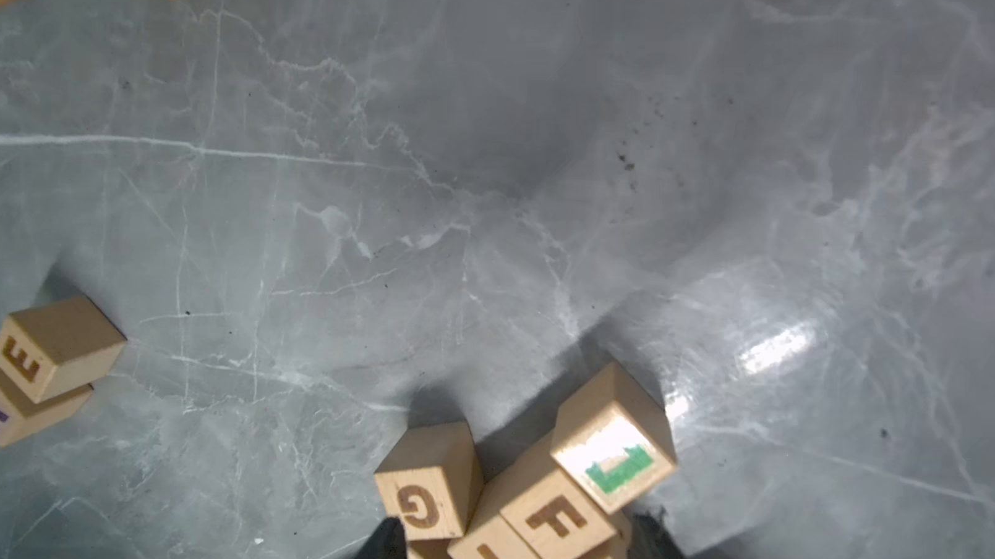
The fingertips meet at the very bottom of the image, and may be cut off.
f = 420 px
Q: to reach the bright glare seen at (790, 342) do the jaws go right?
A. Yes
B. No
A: A
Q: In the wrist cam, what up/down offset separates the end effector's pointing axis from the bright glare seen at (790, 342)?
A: up by 1.4cm
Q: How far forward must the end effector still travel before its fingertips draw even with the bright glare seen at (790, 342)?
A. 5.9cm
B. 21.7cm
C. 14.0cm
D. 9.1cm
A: A
